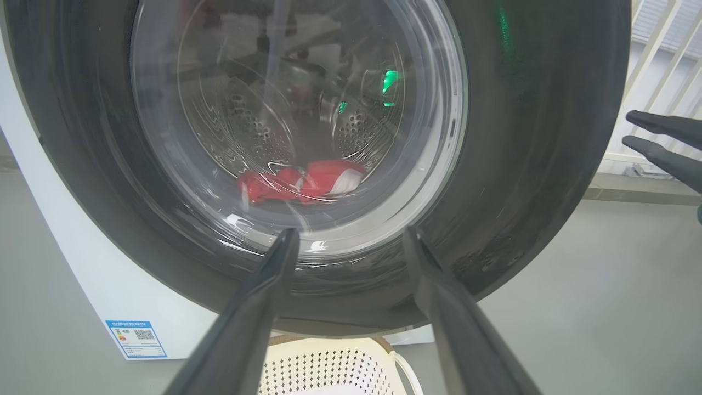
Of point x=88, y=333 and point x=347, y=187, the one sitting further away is point x=88, y=333.
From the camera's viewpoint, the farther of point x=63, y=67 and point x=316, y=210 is point x=316, y=210.
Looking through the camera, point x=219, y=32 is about 0.256 m away.
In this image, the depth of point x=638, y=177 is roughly 1.503 m.
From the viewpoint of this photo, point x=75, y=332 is 0.472 m away.
